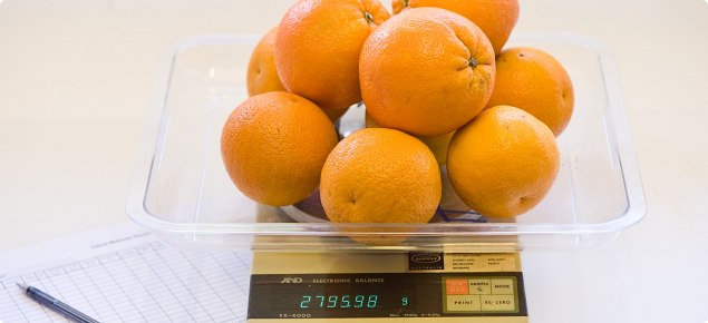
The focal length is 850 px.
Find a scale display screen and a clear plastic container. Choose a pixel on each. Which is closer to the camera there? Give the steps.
Scale display screen: at (385, 294), depth ≈ 55.3 cm
Clear plastic container: at (238, 221), depth ≈ 62.5 cm
Depths: 55.3 < 62.5
Closer to the camera: scale display screen
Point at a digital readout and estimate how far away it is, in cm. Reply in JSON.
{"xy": [341, 297], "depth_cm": 55.1}
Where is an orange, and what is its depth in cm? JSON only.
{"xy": [426, 71], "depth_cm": 51.4}
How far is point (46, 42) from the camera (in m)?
0.845
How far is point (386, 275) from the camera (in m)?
0.558
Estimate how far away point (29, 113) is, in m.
0.771
